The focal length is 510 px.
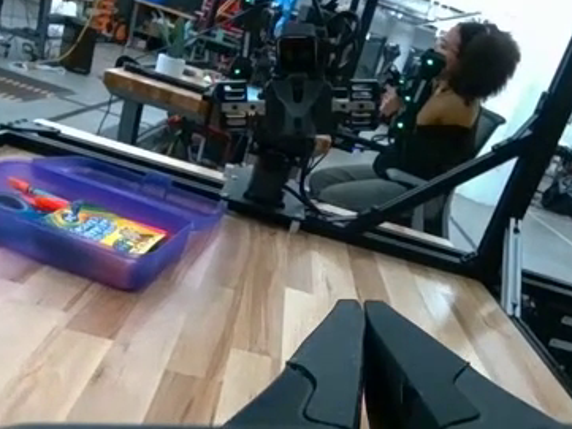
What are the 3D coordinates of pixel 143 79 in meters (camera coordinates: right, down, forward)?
(-0.478, -0.454, 1.793)

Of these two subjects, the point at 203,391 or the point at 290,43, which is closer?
the point at 203,391

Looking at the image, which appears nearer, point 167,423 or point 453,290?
point 167,423

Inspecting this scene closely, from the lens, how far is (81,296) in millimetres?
444

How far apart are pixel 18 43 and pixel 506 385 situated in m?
5.93

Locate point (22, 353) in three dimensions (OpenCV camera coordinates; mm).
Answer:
(-179, 96, 359)

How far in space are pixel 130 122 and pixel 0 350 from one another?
1634 mm

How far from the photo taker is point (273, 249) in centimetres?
66.4

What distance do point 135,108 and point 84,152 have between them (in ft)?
3.87

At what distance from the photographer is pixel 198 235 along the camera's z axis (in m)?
0.64

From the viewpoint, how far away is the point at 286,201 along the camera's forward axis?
771mm

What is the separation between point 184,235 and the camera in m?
0.57

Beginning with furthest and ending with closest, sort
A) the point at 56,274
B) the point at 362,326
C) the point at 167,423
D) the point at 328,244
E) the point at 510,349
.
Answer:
the point at 328,244 → the point at 510,349 → the point at 56,274 → the point at 167,423 → the point at 362,326

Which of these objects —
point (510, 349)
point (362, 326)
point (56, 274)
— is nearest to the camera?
point (362, 326)

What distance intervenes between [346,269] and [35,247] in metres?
0.36

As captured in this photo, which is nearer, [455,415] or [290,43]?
[455,415]

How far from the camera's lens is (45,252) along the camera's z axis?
0.47 metres

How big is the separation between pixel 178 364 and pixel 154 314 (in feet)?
0.23

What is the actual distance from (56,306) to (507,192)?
619 mm

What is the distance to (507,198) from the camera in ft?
2.45

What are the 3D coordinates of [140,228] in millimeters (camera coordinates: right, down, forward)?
(-147, 15, 533)

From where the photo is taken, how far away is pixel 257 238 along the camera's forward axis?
68.5 cm

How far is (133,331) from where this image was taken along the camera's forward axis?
41.8 cm
